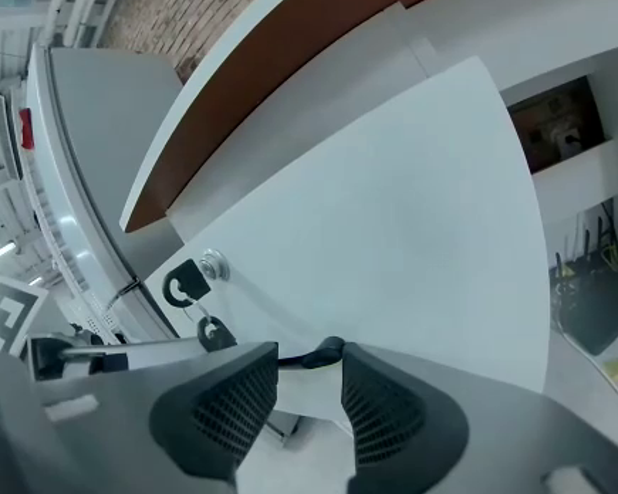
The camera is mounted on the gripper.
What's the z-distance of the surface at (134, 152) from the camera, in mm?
475
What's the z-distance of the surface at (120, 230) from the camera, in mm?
410
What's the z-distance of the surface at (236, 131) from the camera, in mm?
161
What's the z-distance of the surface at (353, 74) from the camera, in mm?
112
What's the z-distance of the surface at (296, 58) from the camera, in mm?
110
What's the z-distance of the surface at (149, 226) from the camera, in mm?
475
